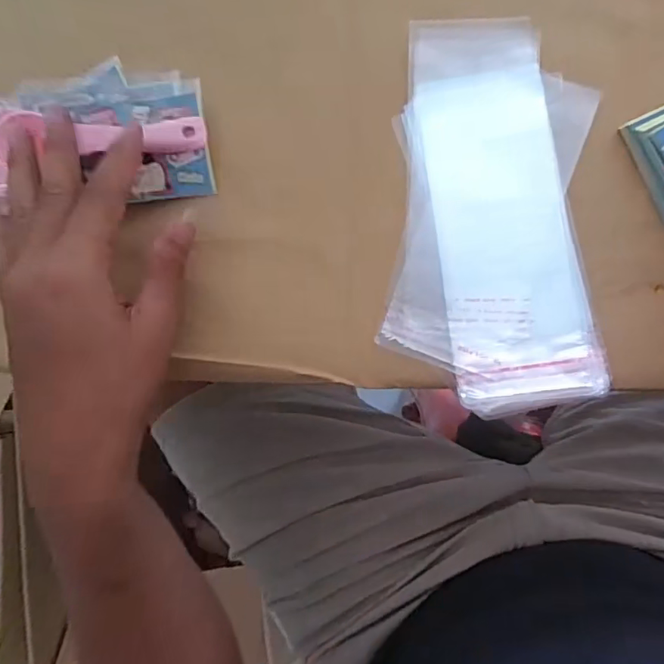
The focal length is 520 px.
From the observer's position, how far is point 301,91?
1.065ft

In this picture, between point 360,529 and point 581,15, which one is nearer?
point 581,15

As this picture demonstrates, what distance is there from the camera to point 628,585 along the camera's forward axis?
1.167 feet

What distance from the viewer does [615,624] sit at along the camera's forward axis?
316 mm

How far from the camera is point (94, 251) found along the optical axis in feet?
0.837

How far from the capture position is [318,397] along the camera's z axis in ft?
1.661

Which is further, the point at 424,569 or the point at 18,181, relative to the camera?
the point at 424,569

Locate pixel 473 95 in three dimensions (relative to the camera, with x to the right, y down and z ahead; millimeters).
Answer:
(83, -137, 292)

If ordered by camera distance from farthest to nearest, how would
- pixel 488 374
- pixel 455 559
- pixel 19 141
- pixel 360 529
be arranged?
pixel 360 529 > pixel 455 559 > pixel 19 141 > pixel 488 374

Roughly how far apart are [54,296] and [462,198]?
0.214 meters

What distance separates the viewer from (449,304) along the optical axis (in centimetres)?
28.8

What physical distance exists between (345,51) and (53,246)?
20.4cm

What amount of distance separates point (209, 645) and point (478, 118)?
0.365 m

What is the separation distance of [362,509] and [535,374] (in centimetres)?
24.2

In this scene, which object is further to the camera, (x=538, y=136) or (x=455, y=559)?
(x=455, y=559)

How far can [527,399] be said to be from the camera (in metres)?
0.274

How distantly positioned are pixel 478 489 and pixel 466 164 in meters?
0.297

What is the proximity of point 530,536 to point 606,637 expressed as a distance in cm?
8.9

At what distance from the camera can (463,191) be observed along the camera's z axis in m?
0.290

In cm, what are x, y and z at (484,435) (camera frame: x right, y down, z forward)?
(17.1, 11.5, 56.5)

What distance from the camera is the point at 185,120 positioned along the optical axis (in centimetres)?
32.2

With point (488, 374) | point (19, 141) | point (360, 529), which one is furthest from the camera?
point (360, 529)

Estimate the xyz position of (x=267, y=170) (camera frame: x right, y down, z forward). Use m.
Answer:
(-0.038, -0.099, 0.323)
